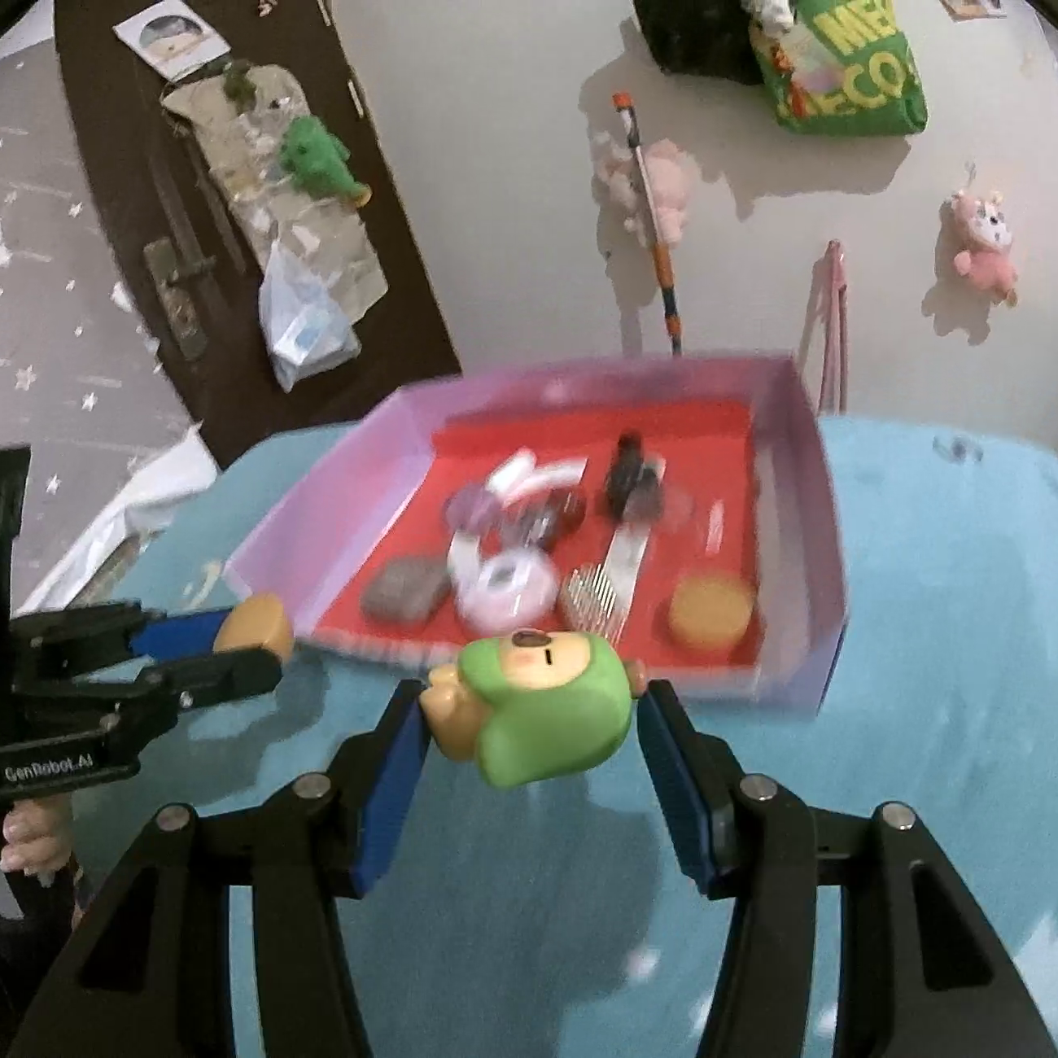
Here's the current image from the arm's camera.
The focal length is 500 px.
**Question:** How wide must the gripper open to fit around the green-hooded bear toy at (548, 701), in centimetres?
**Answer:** ~3.3 cm

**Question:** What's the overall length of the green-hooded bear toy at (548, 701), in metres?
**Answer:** ~0.050 m

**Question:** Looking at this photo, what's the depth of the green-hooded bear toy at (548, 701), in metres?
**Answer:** ~0.099 m

